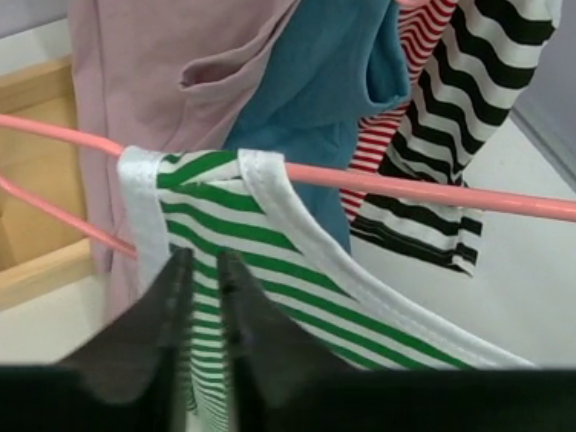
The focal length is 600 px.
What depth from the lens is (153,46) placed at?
506 millimetres

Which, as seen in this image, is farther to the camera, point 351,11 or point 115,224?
point 115,224

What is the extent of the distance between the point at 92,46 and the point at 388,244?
0.361 m

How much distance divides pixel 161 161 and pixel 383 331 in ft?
0.264

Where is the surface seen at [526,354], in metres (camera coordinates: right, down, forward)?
(0.232, 0.136, 0.621)

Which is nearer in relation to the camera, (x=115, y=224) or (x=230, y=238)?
(x=230, y=238)

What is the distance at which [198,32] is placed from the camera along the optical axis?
45.9 centimetres

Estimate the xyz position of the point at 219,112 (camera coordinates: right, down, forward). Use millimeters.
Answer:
(-57, -86, 493)

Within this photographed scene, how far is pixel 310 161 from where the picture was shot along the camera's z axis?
1.971ft

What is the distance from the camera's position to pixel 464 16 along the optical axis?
478 millimetres

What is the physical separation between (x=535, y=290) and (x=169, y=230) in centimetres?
57.2

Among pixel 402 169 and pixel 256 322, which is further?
pixel 402 169

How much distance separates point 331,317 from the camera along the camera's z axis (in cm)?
17.9

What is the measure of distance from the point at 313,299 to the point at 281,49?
32.9 cm

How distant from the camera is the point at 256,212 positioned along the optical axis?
15.6 centimetres

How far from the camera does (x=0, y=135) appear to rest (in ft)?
2.072

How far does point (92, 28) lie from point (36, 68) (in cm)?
14.8

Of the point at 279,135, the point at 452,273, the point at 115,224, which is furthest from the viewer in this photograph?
the point at 452,273

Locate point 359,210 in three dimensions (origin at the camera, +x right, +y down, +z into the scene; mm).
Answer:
(75, -6, 662)

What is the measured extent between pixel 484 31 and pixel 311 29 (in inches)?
5.33

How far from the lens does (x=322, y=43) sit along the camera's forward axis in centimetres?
44.2

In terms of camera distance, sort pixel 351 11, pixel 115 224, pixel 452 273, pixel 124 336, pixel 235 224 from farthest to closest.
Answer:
pixel 452 273 > pixel 115 224 > pixel 351 11 > pixel 235 224 > pixel 124 336

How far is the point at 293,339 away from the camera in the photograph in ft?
0.305
